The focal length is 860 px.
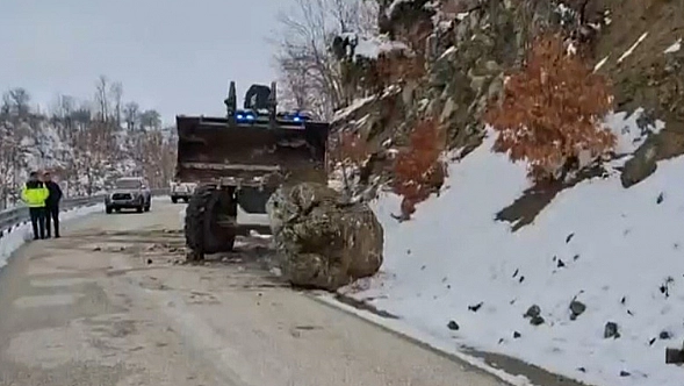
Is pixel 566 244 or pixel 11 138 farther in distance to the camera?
pixel 11 138

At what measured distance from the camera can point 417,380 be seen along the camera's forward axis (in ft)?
21.6

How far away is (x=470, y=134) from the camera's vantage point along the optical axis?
1754 cm

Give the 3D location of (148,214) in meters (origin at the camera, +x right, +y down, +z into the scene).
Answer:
(-7.64, 0.85, 33.70)

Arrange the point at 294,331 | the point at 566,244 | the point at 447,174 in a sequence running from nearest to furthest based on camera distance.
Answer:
the point at 294,331 → the point at 566,244 → the point at 447,174

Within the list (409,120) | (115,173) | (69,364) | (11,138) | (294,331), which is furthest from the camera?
(115,173)

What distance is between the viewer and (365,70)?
24146 millimetres

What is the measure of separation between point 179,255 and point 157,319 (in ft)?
24.4

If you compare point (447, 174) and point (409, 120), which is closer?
point (447, 174)

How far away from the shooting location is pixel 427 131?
56.2ft

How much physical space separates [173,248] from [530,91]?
29.7ft

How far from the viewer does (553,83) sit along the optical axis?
11828 millimetres

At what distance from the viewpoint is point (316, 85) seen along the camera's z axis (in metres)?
41.3

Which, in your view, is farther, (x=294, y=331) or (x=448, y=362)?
(x=294, y=331)

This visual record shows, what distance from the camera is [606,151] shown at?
1203 cm

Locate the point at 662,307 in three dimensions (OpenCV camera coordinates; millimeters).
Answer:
(2800, 1000, 7585)

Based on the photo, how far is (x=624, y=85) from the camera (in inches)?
535

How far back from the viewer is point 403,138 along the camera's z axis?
64.5ft

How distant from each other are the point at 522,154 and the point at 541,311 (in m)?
4.21

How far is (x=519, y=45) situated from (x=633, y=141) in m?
5.79

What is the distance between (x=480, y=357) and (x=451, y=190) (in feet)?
25.5

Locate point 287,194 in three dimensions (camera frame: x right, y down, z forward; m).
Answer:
(-0.83, 0.03, 13.01)

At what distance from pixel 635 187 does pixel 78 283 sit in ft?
25.1
